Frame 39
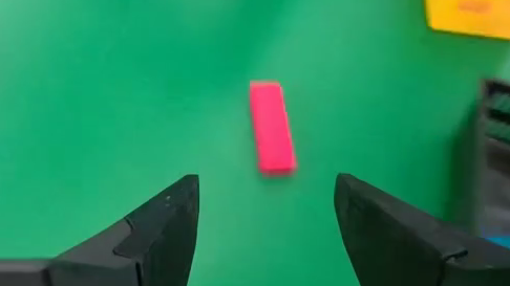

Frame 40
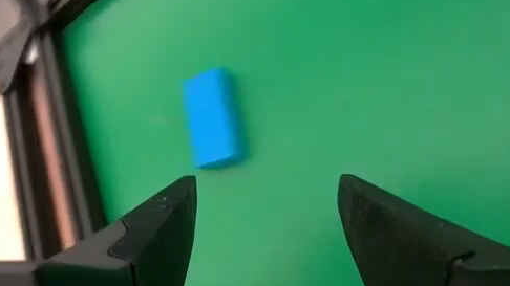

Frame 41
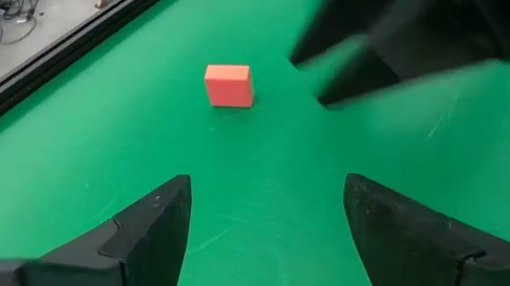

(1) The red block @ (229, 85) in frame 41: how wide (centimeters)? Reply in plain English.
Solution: 3.3 cm wide.
